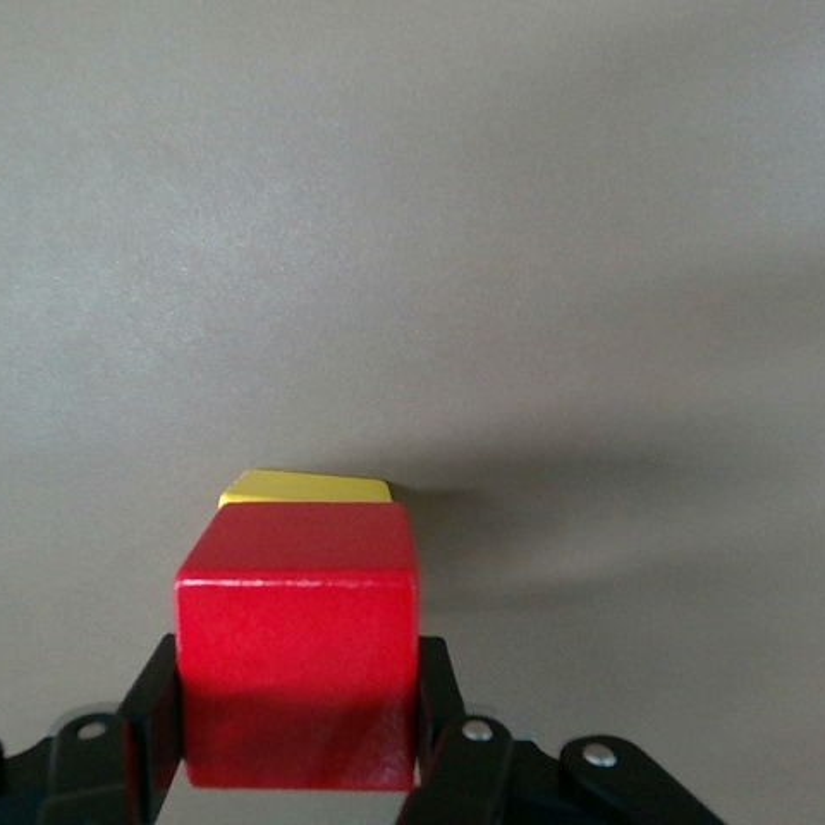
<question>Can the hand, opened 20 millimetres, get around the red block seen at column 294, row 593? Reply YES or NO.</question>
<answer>NO</answer>
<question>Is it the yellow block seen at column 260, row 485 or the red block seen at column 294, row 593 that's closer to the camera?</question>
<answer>The red block</answer>
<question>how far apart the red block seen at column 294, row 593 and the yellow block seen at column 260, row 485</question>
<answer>Approx. 84 millimetres</answer>
